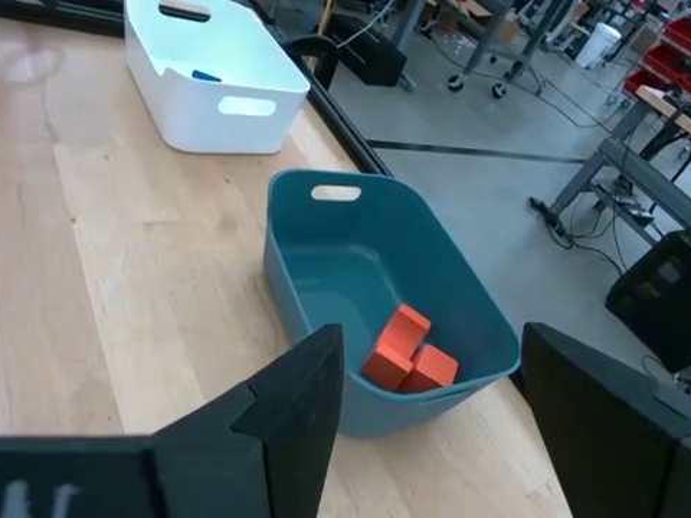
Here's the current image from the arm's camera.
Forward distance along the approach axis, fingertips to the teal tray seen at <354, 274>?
Roughly 296 mm.
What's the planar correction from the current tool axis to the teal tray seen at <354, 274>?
Left 39 mm, down 102 mm.
